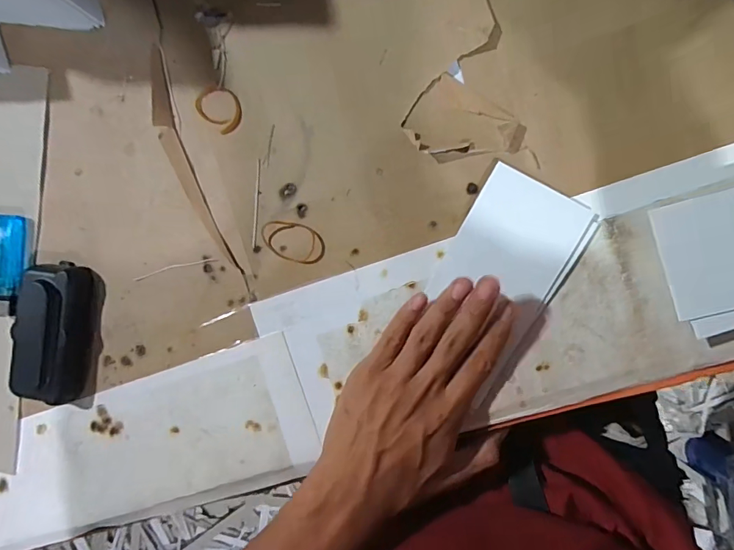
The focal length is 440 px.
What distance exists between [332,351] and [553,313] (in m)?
0.165

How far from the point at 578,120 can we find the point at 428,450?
0.835 ft

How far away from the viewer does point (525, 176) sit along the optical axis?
30.5 cm

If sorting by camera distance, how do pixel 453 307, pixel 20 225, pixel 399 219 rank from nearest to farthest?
1. pixel 453 307
2. pixel 399 219
3. pixel 20 225

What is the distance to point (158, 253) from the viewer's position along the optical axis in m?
0.351

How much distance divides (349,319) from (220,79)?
0.212 meters

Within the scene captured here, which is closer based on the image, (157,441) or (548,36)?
(548,36)

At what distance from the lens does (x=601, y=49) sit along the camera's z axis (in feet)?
0.994

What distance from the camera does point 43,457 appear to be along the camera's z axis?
368 mm

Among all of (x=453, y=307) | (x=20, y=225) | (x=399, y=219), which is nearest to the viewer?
(x=453, y=307)

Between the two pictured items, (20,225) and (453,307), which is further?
(20,225)

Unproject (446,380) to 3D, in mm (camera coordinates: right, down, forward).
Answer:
(55, 73, 300)

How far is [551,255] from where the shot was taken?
0.303 meters

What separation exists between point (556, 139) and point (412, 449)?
0.783ft

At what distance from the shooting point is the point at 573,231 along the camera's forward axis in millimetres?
300

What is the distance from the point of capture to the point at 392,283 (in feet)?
1.073

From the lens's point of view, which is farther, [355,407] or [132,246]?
[132,246]

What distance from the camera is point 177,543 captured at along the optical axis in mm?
1117

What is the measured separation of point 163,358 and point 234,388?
0.063 meters

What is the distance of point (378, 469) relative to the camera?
11.54 inches

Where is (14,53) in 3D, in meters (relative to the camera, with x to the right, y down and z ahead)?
(-0.287, -0.180, 0.368)

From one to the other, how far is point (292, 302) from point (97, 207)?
0.576 ft

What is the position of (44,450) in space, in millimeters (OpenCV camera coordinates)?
(-263, 144, 368)
